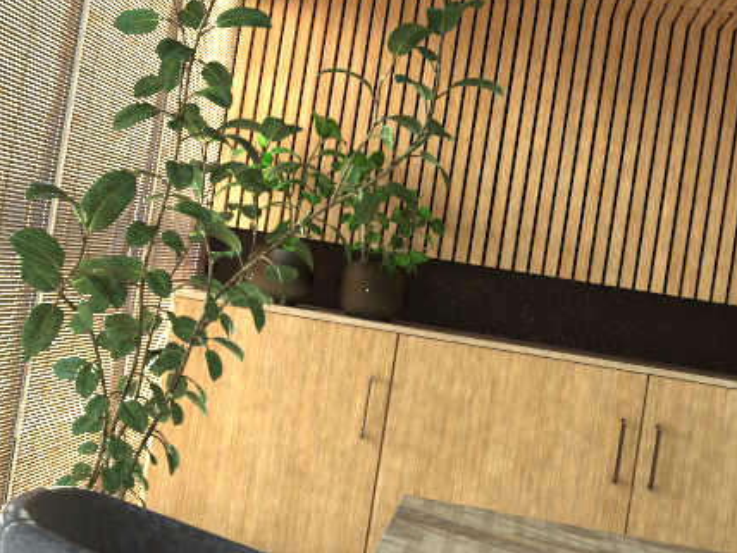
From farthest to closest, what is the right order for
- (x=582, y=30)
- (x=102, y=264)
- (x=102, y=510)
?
(x=582, y=30) > (x=102, y=264) > (x=102, y=510)

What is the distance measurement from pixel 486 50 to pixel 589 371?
1.96m

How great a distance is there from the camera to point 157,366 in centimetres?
647

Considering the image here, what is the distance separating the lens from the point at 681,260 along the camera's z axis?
26.8ft

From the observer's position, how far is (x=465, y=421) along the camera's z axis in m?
7.68

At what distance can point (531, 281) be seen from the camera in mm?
8454

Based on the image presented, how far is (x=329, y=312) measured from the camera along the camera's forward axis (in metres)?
8.01

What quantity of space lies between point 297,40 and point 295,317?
163cm

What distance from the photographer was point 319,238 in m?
8.36

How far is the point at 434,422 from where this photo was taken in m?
7.69

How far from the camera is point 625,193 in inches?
323

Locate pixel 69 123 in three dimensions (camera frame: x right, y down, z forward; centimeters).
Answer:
(-112, -57, 565)

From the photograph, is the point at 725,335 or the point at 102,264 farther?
the point at 725,335

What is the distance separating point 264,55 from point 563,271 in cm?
207

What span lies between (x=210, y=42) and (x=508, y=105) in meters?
1.75

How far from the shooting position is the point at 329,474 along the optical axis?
7743mm

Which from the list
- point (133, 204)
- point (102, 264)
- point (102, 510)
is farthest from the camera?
point (133, 204)

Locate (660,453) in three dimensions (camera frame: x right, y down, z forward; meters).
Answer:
(1.41, 0.86, 7.59)

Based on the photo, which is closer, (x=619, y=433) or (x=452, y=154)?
(x=619, y=433)

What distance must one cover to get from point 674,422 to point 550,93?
1.88 m

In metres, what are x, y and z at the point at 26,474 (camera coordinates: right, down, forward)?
(-1.32, 0.76, 5.85)

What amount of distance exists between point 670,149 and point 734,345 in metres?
1.10

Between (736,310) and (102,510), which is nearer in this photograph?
(102,510)
